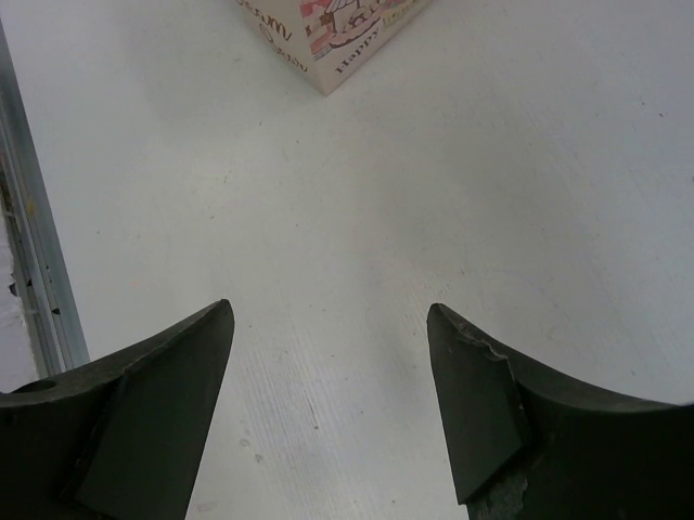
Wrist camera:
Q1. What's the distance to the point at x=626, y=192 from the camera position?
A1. 12.2 inches

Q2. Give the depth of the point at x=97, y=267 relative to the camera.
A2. 14.0 inches

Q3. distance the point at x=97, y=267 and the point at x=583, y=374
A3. 15.3 inches

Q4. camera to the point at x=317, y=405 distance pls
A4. 12.2 inches

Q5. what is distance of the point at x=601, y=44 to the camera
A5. 13.1 inches

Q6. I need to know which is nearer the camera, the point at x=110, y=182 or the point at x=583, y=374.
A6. the point at x=583, y=374

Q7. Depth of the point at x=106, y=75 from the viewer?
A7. 15.3 inches

